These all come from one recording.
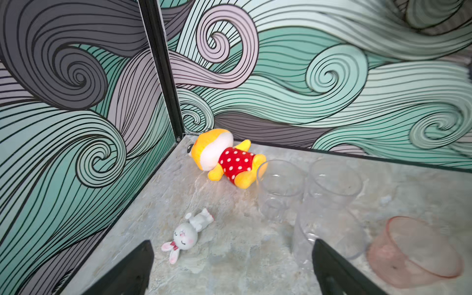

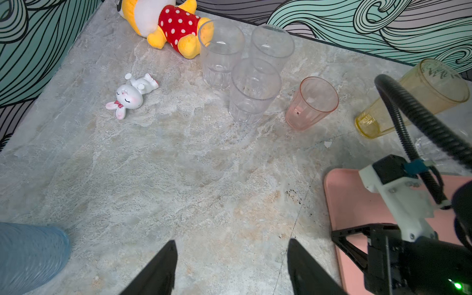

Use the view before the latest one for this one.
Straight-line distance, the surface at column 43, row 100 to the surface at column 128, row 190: 24 centimeters.
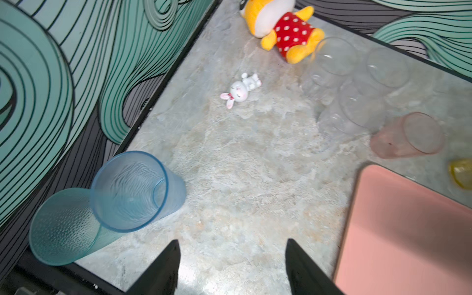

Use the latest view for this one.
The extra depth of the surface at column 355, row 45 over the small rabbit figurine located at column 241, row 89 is 9 centimeters.
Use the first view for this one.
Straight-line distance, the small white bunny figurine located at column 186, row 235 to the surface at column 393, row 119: 56 centimeters.
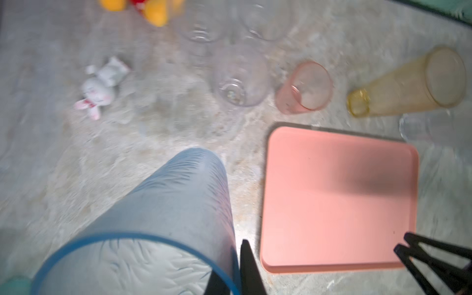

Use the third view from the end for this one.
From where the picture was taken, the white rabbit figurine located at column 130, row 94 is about 29 centimeters away.
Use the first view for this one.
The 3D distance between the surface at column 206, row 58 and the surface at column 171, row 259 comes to 44 centimeters.
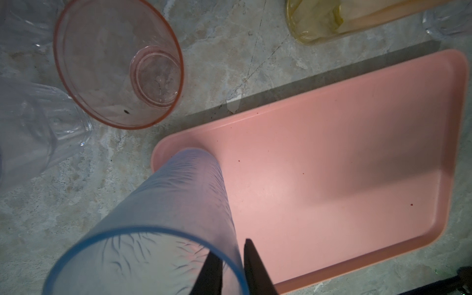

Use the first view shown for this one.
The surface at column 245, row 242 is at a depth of 30 centimeters.
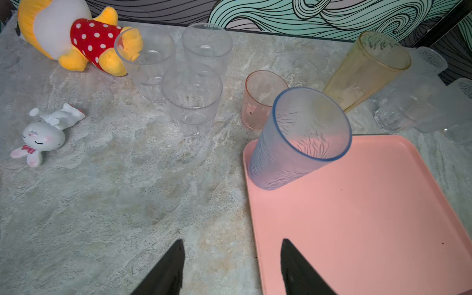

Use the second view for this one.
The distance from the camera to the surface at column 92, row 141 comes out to 28 centimeters.
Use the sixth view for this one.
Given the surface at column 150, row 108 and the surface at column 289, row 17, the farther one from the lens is the surface at column 289, row 17.
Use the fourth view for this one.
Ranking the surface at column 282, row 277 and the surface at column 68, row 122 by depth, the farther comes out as the surface at column 282, row 277.
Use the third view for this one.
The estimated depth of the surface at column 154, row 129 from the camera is 35 centimeters.
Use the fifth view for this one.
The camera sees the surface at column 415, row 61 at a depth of 19 centimeters.
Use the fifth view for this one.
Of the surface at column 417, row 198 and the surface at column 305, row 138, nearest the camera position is the surface at column 305, row 138.
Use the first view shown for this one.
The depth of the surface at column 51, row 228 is 27 centimeters.
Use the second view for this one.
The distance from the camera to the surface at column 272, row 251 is 26 centimeters.
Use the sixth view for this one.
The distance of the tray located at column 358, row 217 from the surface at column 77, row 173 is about 45 centimeters.
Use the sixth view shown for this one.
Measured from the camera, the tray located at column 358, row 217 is 28 centimeters away.
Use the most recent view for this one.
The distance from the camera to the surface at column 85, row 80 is 31 centimeters.
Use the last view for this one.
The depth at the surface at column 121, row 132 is 28 centimeters.
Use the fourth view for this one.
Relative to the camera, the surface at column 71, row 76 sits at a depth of 27 centimeters.
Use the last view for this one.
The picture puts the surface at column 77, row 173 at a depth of 24 centimeters.
